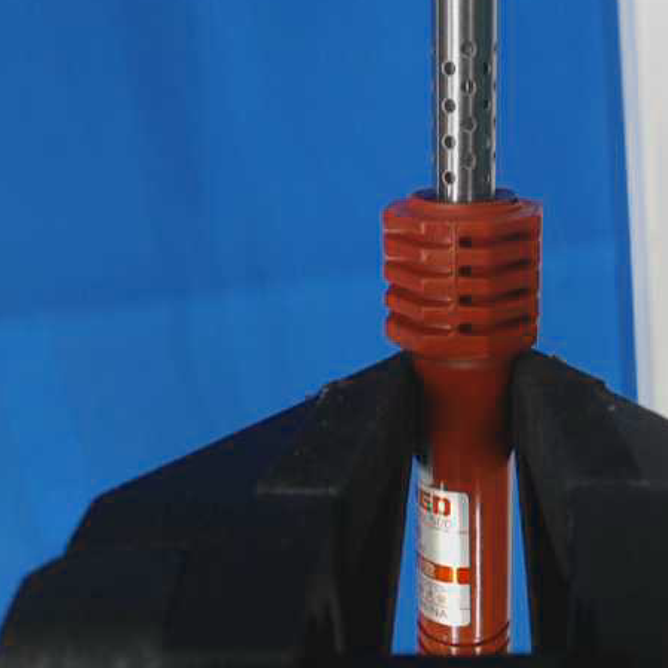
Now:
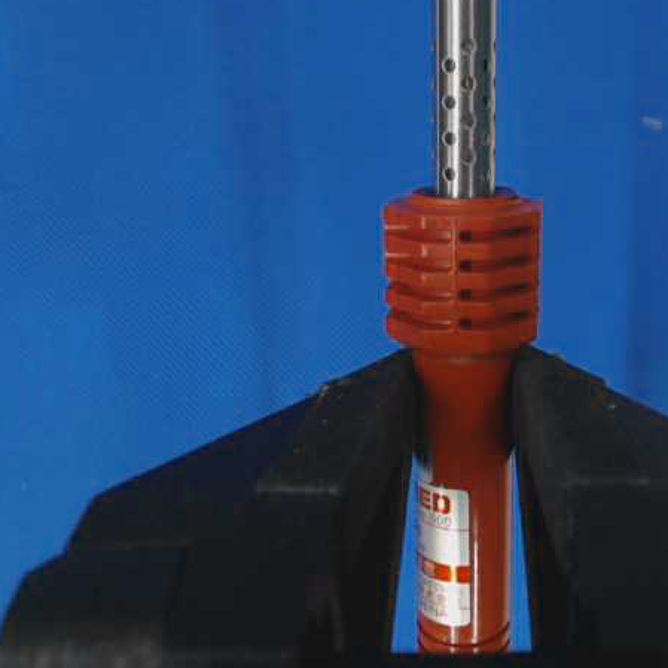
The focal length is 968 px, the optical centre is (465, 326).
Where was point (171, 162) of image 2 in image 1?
out of view
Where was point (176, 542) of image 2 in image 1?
on the gripper
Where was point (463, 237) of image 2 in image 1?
moved
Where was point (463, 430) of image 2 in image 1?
moved
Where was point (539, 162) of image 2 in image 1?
out of view
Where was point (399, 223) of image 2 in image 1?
moved
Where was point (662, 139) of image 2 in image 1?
out of view
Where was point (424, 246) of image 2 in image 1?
moved
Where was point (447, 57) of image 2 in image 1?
moved
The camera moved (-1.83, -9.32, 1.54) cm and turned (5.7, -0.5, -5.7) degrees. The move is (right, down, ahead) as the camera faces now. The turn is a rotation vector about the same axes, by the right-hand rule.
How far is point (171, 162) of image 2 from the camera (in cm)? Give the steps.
Match in image 1: out of view, so can't triangulate
Estimated depth ≈ 23.8 cm
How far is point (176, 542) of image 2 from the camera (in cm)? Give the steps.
Match in image 1: it moves with the camera, so can't triangulate
Estimated depth ≈ 7.9 cm
